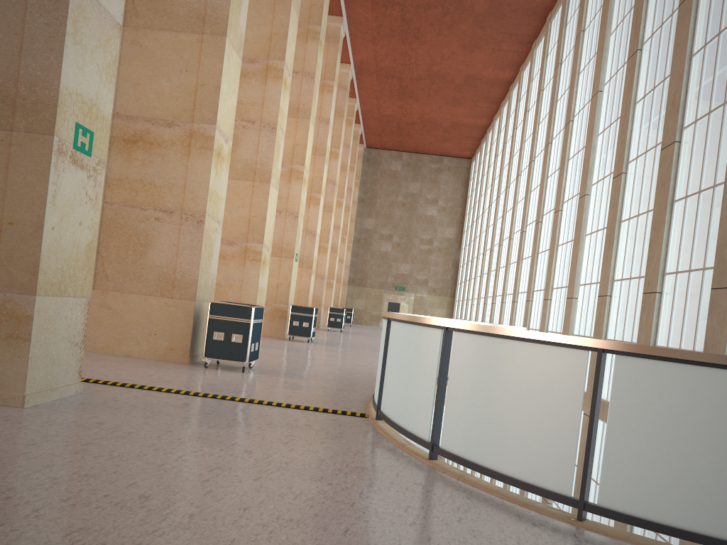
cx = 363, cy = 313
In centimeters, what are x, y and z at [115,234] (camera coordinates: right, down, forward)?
(-583, -186, 1476)

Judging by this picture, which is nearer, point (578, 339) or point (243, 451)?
point (578, 339)

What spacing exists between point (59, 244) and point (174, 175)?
664cm

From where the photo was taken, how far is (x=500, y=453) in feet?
22.3

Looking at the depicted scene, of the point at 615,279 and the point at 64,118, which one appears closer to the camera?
the point at 64,118

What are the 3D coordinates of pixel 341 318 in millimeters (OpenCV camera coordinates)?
(-1423, 293, 39974)

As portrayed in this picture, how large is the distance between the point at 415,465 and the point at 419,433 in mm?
696

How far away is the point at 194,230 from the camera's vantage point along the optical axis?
14652mm

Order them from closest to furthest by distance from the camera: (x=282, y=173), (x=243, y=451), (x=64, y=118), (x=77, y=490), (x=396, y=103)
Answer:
(x=77, y=490), (x=243, y=451), (x=64, y=118), (x=282, y=173), (x=396, y=103)

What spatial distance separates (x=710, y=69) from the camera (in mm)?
13491

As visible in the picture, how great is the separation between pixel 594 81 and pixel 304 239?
17392 mm

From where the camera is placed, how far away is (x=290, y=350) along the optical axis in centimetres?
2163

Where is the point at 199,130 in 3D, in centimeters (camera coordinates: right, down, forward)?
(-383, -427, 1463)

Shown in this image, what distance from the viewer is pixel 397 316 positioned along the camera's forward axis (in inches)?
367

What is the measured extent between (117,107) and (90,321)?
5.05m

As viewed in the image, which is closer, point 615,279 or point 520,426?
point 520,426

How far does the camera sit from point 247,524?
195 inches

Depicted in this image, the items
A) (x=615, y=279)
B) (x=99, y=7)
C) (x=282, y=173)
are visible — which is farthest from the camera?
(x=282, y=173)

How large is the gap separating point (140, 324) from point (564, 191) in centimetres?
1701

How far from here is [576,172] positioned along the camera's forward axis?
2316cm

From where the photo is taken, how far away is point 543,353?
646cm

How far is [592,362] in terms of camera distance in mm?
18404

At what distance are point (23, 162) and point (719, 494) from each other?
862cm
